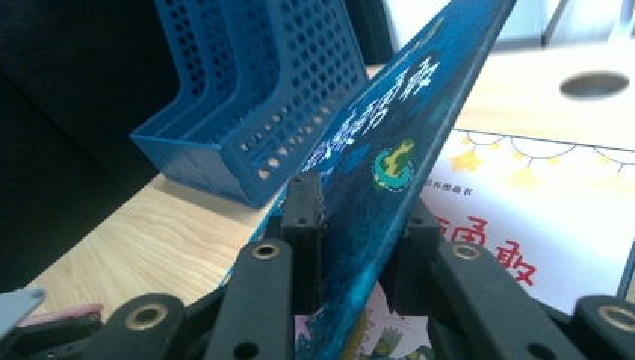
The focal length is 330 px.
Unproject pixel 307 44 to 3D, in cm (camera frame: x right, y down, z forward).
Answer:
(-1.1, -16.0, 38.9)

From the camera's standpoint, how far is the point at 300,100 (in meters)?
0.392

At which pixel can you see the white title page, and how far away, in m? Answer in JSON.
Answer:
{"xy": [543, 218], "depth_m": 0.225}

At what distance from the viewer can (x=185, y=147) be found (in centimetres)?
36.7

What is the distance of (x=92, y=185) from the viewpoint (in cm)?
109.6

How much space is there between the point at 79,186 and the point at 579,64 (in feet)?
4.225

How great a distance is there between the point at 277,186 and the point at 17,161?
1.003m

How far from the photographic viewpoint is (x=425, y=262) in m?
0.075

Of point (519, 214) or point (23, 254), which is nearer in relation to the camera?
point (519, 214)

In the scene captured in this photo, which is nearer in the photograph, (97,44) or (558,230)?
(558,230)

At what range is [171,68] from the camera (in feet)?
3.981

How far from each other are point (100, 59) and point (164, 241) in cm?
95.5

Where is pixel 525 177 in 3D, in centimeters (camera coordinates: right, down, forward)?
(16.4, -0.2, 25.7)

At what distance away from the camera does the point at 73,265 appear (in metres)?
0.444

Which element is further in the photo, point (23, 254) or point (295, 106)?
point (23, 254)

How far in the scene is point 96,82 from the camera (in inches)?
41.68

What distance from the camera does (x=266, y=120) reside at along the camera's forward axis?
0.358 metres

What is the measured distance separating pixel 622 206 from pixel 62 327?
15.51 inches
